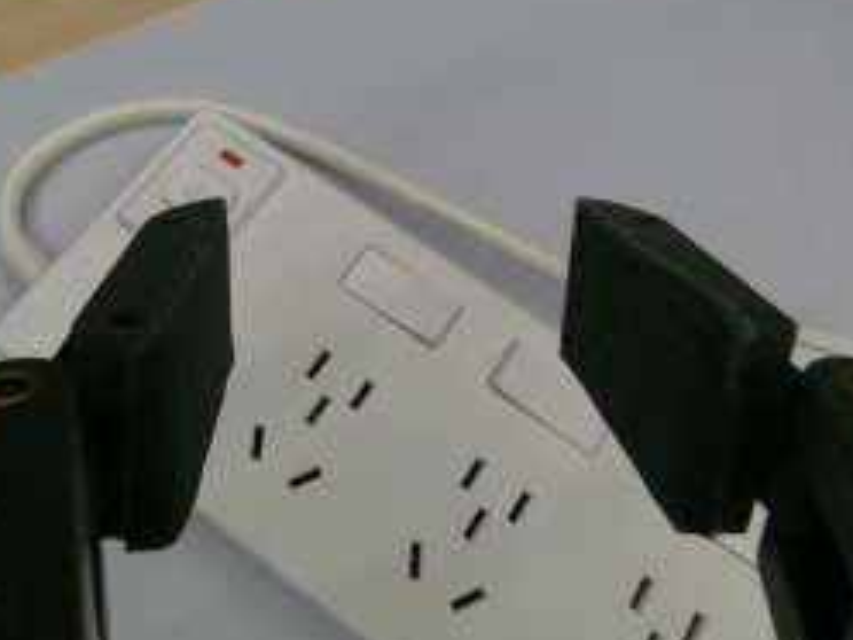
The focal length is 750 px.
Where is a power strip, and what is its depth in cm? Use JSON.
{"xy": [424, 483], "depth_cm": 17.0}
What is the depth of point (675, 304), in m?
0.085
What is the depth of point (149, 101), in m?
0.230
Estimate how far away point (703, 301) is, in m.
0.081
